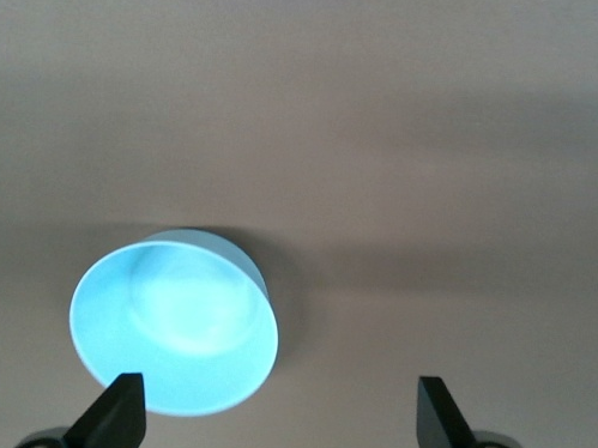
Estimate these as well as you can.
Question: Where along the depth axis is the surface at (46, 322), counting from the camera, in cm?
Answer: It's 32.4 centimetres away.

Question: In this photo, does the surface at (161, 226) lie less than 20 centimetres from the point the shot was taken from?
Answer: no

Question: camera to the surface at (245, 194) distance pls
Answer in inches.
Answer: Maybe 11.1 inches.

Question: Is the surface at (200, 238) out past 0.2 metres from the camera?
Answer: yes

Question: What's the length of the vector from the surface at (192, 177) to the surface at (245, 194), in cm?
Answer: Roughly 3.3 centimetres in a straight line.

